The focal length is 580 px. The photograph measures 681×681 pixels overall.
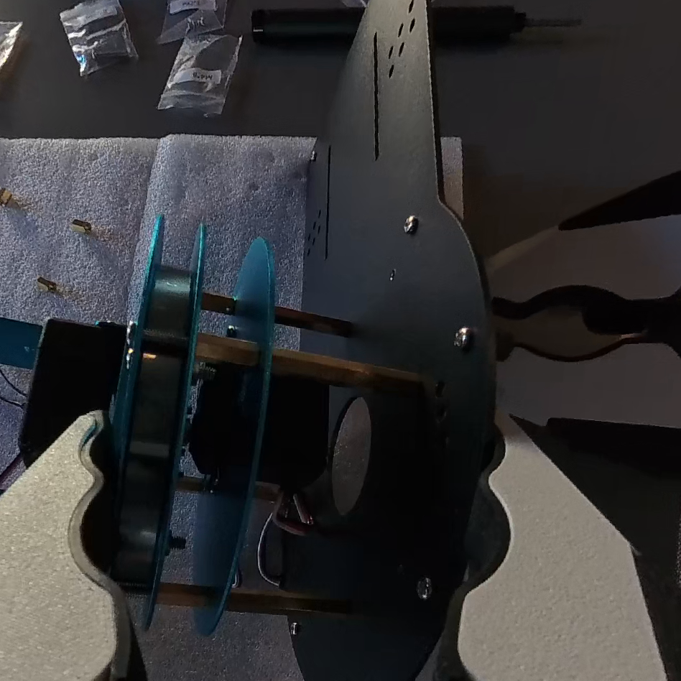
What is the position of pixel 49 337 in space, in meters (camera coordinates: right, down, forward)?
(-0.081, 0.001, 0.157)

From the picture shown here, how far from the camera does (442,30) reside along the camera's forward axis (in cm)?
39.0

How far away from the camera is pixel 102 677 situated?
0.061m

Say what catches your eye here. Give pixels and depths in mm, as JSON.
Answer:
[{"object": "blue discs", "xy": [161, 414], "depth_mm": 118}]

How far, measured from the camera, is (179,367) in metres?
0.123

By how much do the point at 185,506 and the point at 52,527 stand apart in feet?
0.560

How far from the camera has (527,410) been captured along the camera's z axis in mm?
190

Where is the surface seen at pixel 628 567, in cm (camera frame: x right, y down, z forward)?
(4.2, 3.4, 8.3)

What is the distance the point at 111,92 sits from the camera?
38.6 centimetres

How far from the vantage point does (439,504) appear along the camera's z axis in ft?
0.414

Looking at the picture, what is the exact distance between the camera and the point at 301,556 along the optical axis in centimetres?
19.5

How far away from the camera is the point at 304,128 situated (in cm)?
36.8
